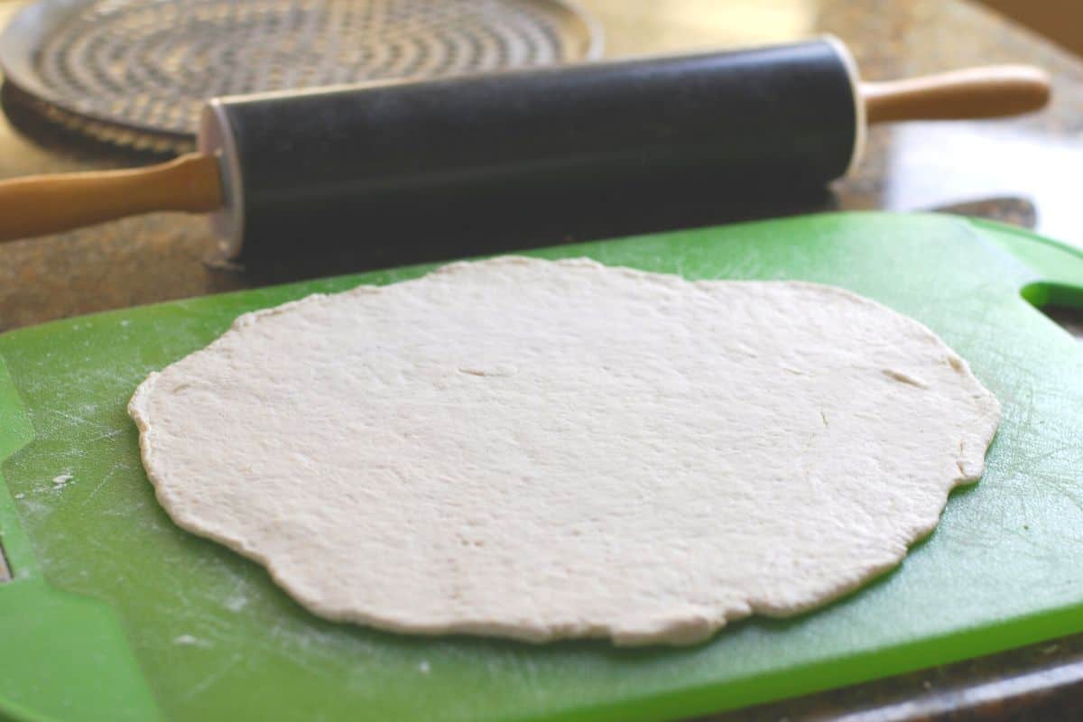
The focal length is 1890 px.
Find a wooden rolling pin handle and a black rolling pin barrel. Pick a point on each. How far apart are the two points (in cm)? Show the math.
Wooden rolling pin handle: at (958, 96), depth ≈ 81.2 cm
Black rolling pin barrel: at (535, 131), depth ≈ 74.1 cm
Difference across the image ≈ 18.3 cm
Depth difference = 81.2 - 74.1 = 7.1 cm
Distance = √(difference across the image² + depth difference²) = √(18.3² + 7.1²) = 19.6 cm
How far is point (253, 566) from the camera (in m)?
0.58
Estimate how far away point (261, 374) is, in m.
0.65
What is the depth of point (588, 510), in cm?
58.8
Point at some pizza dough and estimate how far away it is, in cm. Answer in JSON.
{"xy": [564, 446], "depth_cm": 61.5}
